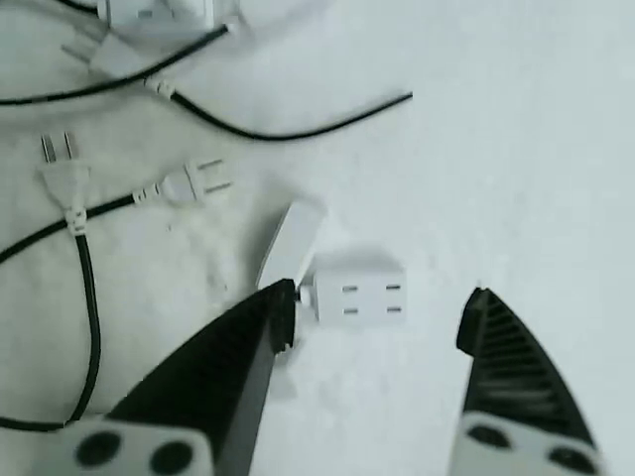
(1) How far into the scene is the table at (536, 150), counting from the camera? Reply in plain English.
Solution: That's 23.3 centimetres.
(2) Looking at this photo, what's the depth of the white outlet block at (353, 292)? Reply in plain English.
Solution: 22.5 centimetres or so.
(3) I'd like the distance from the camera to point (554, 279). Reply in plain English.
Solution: Roughly 24.5 centimetres from the viewpoint.
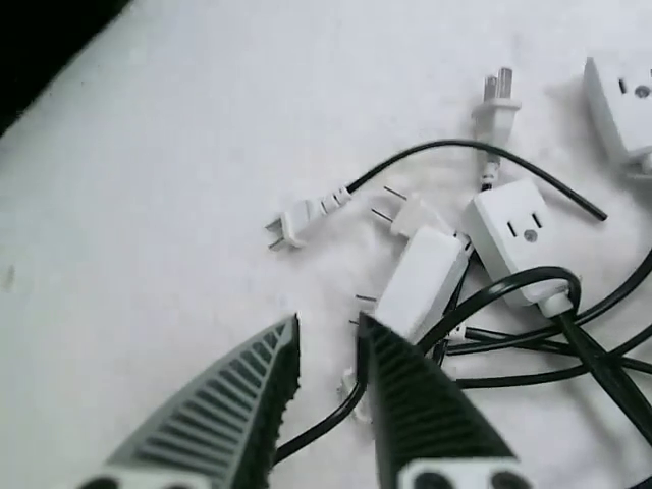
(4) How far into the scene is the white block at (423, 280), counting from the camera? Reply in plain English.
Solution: That's 20.3 centimetres.
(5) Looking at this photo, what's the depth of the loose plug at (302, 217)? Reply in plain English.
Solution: 23.7 centimetres or so.
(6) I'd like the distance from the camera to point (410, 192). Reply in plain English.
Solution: Roughly 23.3 centimetres from the viewpoint.
